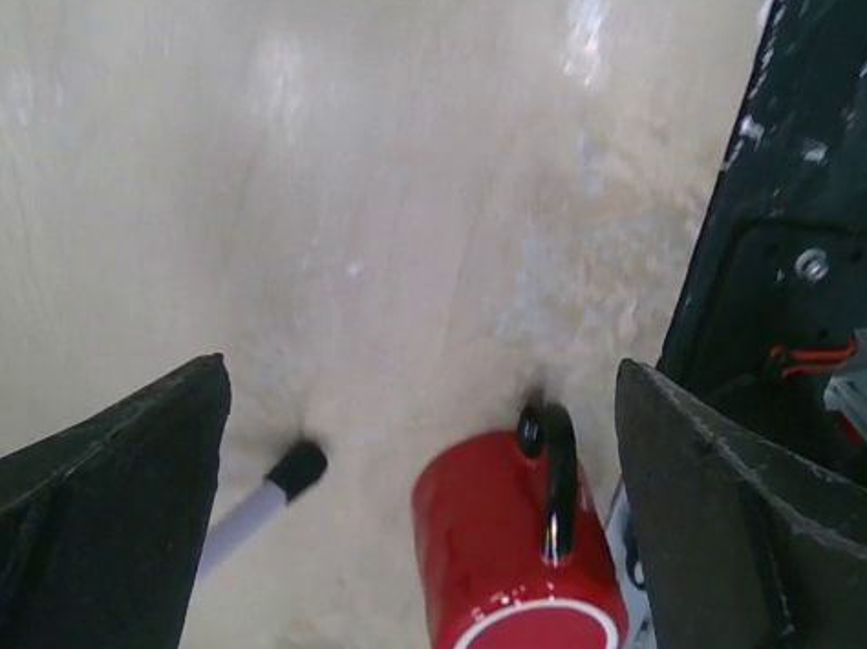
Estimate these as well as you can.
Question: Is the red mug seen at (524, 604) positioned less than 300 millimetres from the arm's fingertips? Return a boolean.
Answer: True

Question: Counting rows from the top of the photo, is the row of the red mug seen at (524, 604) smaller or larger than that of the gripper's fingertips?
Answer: Larger

